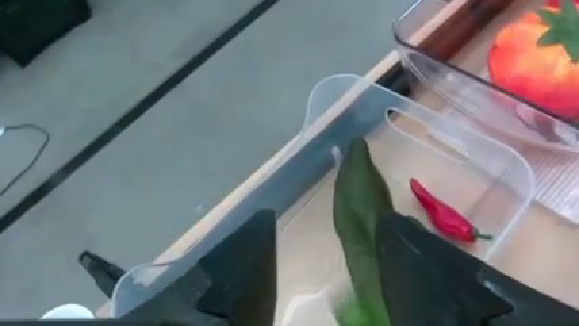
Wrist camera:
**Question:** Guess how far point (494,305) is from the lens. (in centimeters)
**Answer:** 6.2 centimeters

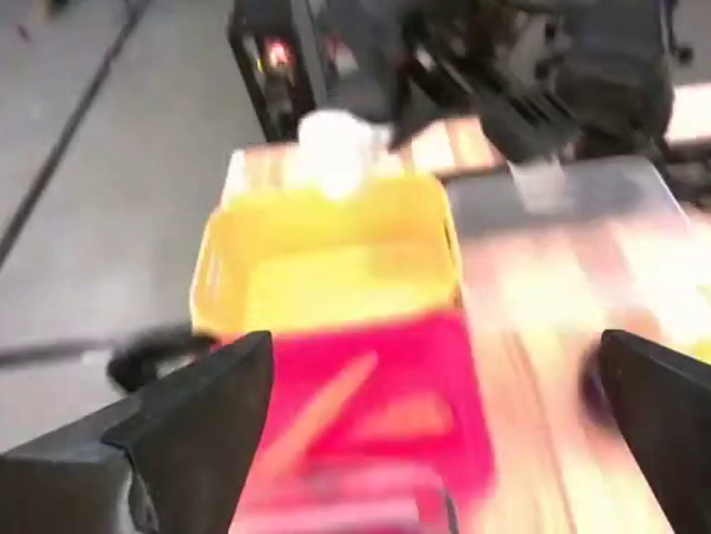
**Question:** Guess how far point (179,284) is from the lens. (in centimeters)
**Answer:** 165.3 centimeters

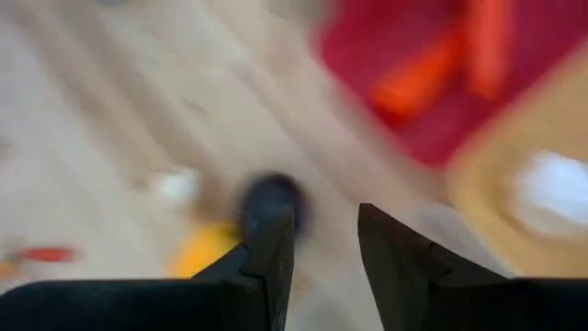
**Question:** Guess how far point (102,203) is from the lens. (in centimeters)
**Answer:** 30.5 centimeters

